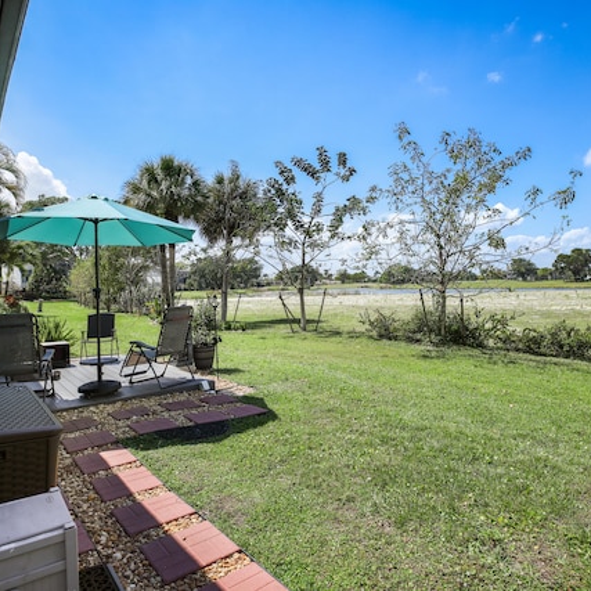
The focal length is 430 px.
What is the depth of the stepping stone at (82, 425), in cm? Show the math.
Edge pixels: (63, 429), (97, 421)
Physical size ≈ 37.4 cm
Size in pixels = √((97 - 63)² + (429 - 421)²) = 35 px
Distance from the camera = focal length × physical size / size in pixels = 430 × 37.4 / 35 = 459.5 cm
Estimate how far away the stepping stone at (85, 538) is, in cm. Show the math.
Edge pixels: (77, 519), (82, 554)
Physical size ≈ 20.1 cm
Size in pixels = √((82 - 77)² + (554 - 519)²) = 35 px
Distance from the camera = focal length × physical size / size in pixels = 430 × 20.1 / 35 = 246.9 cm
